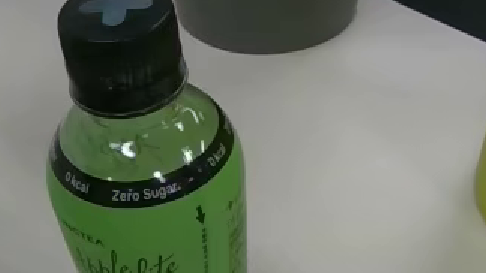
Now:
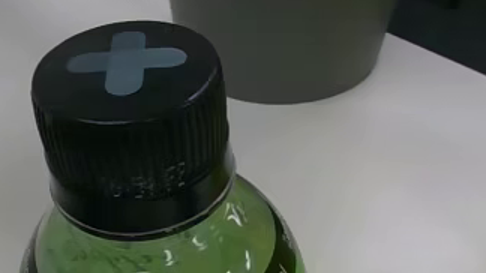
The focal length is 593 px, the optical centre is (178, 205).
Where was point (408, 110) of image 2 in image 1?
[378, 58]
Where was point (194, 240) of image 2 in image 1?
[162, 122]
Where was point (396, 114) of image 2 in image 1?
[367, 62]
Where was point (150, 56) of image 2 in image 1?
[130, 1]
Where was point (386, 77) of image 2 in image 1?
[360, 29]
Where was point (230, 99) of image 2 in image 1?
[220, 51]
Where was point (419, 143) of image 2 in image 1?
[384, 87]
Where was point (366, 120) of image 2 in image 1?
[340, 68]
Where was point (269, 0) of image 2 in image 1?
out of view
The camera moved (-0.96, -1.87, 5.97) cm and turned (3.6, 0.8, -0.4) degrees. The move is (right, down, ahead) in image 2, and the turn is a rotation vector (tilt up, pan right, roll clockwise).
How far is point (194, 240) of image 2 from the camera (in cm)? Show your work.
Same point in image 1: (162, 122)
Lens distortion: small
Without the rotation = (162, 122) rotated by (-3.6, -0.8, 0.4) degrees = (154, 160)
Parallax in y = 160 - 240 = -80 px
Pixels from centre = 160 - 205 = -45 px
Depth = (focal length * move down - pixels from centre * move ahead) / parallax = (593 * (-1.87) - (-45) * 5.97) / (-80) = (-1108.91 - (-268.65)) / (-80) = -840.26 / (-80) = 10.5 cm
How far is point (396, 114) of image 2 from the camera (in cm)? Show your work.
Same point in image 1: (367, 62)
Lens distortion: small
Without the rotation = (367, 62) rotated by (-3.6, -0.8, 0.4) degrees = (356, 103)
Parallax in x = 356 - 396 = -40 px
Pixels from centre = 356 - 178 = 178 px
Depth = (focal length * move right - pixels from centre * move ahead) / parallax = (593 * (-0.96) - 178 * 5.97) / (-40) = (-569.28 - 1062.66) / (-40) = -1631.94 / (-40) = 40.8 cm
